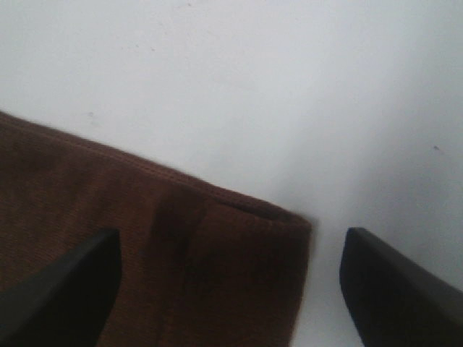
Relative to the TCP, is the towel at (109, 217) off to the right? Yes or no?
no
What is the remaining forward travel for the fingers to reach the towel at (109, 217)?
about 3.3cm
